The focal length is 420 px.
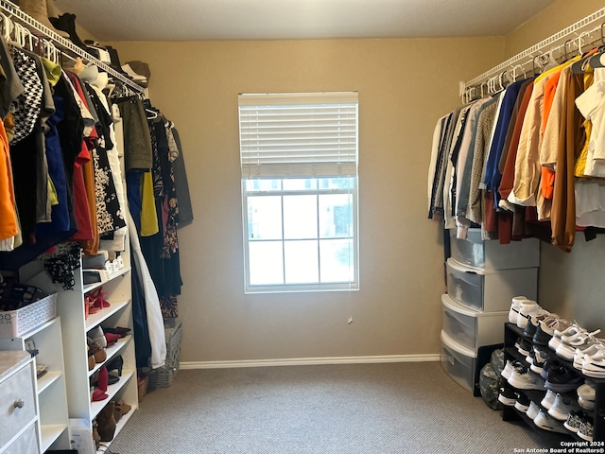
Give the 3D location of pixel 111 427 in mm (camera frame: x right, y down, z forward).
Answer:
(-964, 1011, 2121)

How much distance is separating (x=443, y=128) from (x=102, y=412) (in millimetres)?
2520

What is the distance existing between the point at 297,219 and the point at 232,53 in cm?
121

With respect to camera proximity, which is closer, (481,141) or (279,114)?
(481,141)

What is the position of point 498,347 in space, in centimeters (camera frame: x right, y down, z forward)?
(116, 72, 250)

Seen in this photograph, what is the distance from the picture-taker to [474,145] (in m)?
2.15

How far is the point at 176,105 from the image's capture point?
2869 millimetres

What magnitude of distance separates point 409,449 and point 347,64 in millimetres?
2353

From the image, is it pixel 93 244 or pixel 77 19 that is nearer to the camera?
pixel 93 244

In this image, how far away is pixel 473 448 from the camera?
2061mm

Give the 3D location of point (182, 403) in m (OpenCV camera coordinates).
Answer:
(-0.72, 1.07, 2.55)

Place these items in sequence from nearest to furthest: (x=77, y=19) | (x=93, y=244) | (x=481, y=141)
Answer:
(x=93, y=244) → (x=481, y=141) → (x=77, y=19)

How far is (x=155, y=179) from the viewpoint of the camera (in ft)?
8.43

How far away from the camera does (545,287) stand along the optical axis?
2506 millimetres

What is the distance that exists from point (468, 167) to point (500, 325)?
1039 mm

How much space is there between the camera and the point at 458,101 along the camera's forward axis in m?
2.90

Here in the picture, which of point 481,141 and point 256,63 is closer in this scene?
point 481,141

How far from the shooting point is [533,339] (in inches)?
79.3

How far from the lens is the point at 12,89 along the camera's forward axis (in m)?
1.22

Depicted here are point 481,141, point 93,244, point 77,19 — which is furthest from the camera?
point 77,19

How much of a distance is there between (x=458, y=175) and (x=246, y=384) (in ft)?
6.09

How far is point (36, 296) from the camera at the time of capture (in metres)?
1.77

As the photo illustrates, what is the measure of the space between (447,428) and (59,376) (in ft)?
6.30
